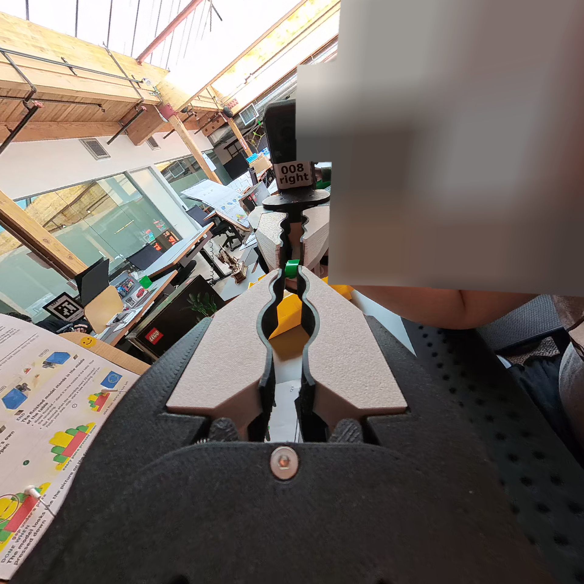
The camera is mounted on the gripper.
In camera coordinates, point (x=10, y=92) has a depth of 337.7cm.
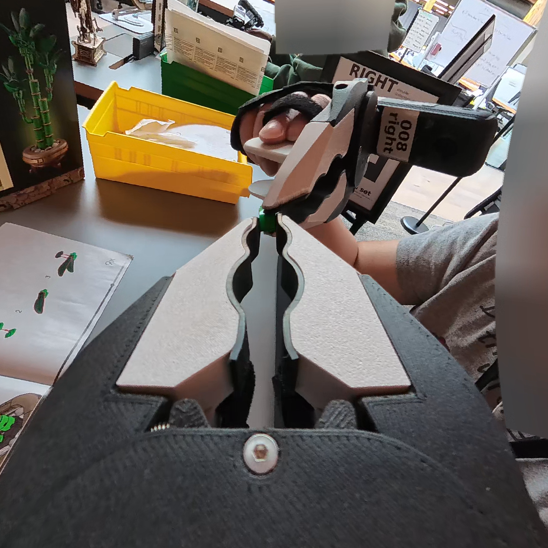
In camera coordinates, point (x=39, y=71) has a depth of 35.0cm.
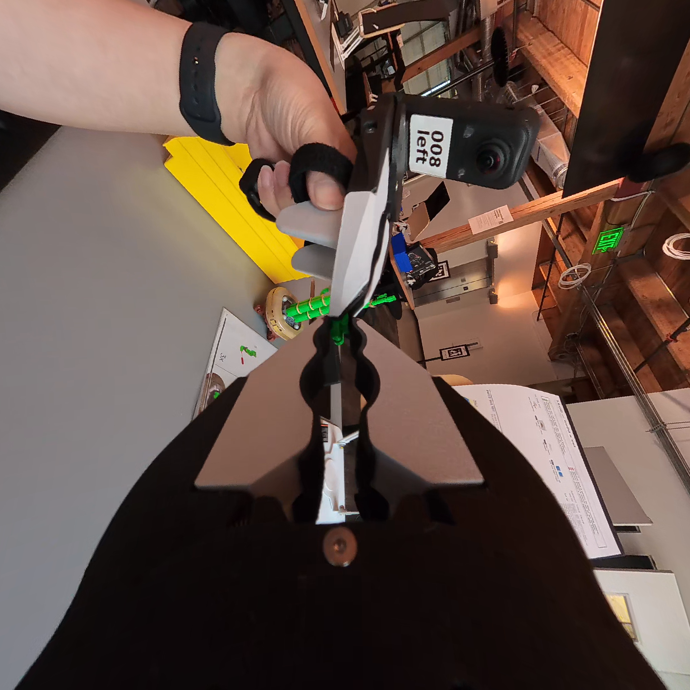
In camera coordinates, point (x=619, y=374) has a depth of 489.4cm.
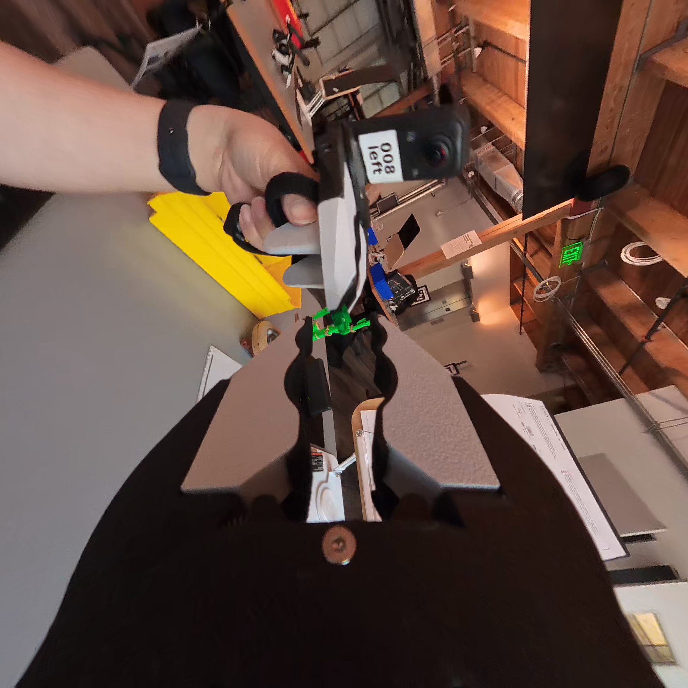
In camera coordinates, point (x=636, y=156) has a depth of 285.8cm.
